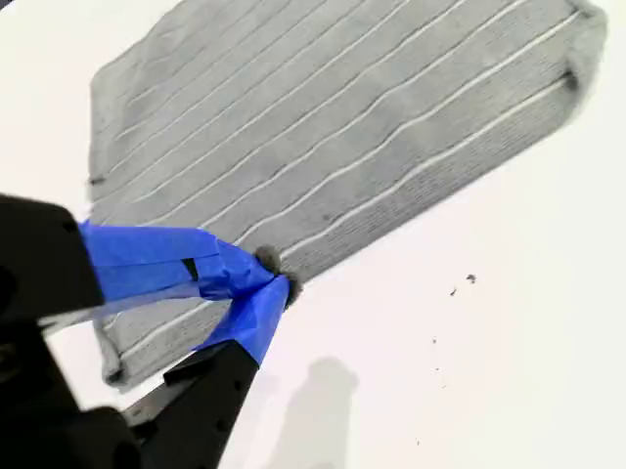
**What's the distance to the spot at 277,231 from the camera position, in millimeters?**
221 mm

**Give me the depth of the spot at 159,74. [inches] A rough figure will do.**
13 in

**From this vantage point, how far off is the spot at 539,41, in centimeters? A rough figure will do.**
19 cm

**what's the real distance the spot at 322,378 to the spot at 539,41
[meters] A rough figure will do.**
0.17 m

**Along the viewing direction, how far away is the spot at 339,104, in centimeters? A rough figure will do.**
24 cm

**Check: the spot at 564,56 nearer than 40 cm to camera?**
Yes

